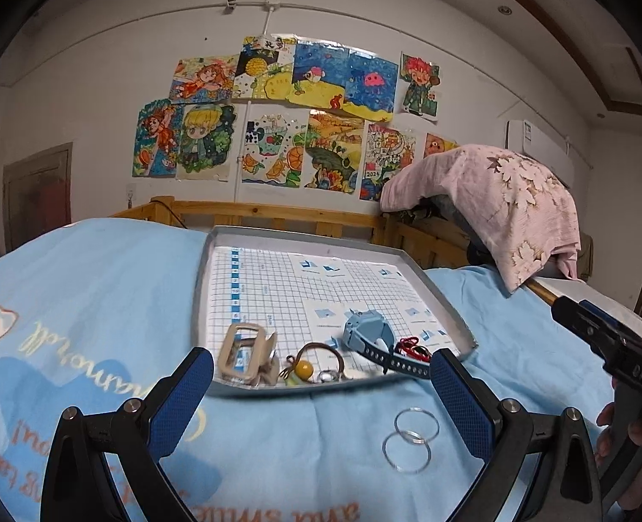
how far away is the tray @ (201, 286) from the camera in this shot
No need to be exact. The tray @ (201, 286) sits about 28 cm away.
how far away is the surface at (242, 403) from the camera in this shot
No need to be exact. The surface at (242, 403) sits about 20 cm away.
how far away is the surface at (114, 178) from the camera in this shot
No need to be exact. The surface at (114, 178) sits about 94 cm away.
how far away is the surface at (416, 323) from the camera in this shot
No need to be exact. The surface at (416, 323) sits about 36 cm away.
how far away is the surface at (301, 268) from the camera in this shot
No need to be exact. The surface at (301, 268) sits about 39 cm away.
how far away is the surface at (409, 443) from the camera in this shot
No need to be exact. The surface at (409, 443) sits about 18 cm away.
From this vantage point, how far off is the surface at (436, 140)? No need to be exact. Depth: 116 cm.
